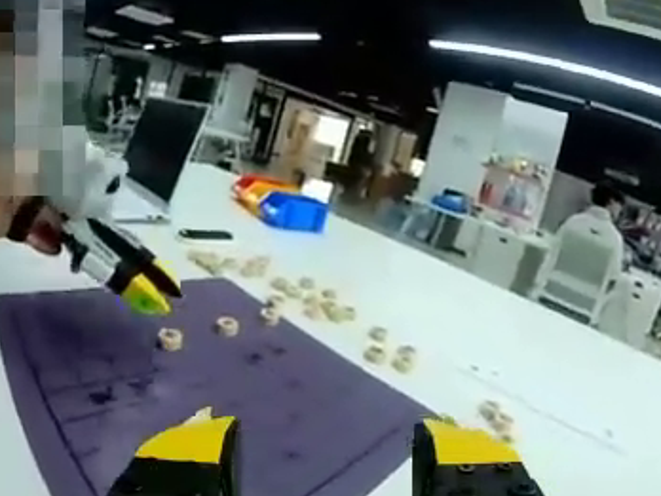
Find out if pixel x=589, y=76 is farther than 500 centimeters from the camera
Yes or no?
No.
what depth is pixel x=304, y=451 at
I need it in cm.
30.9 centimeters.
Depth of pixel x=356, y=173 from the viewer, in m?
5.291 meters.
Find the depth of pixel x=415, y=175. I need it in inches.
207.4 inches.
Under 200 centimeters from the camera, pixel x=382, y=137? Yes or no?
No.
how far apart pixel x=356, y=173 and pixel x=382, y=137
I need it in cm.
61.3 centimeters.
